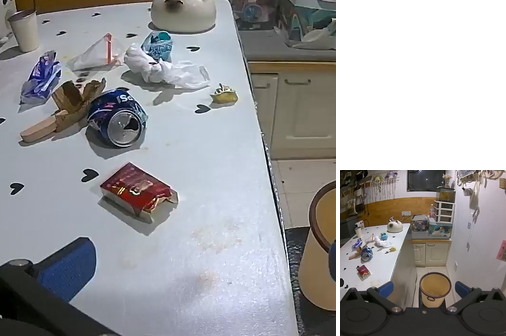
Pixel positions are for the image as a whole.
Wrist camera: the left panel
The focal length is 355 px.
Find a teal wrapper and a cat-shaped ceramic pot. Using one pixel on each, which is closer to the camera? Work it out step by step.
Teal wrapper: pixel (159, 46), depth ≈ 69.8 cm
Cat-shaped ceramic pot: pixel (183, 10), depth ≈ 82.0 cm
Compare the depths: 69.8 < 82.0
Answer: teal wrapper
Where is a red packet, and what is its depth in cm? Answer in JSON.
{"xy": [138, 192], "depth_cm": 41.4}
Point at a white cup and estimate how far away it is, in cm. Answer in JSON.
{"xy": [25, 29], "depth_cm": 78.3}
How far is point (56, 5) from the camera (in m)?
1.586
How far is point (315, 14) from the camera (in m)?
1.171
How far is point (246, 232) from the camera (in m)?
0.403
